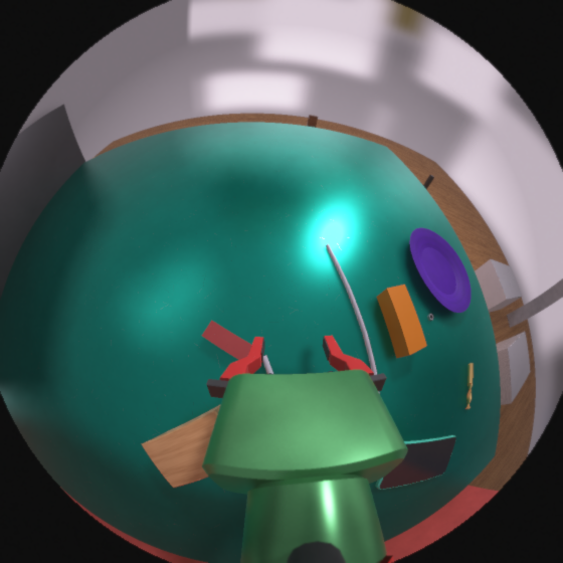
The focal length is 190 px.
The block at <226, 341> lies at roughly 17.6 cm from the camera.
The spot at pixel <297, 192> lies at a distance from the spot at pixel <268, 279> of about 18.8 cm.
Checking the spot at pixel <149, 234> against the spot at pixel <220, 200>, the farther from the camera turns out to be the spot at pixel <220, 200>.
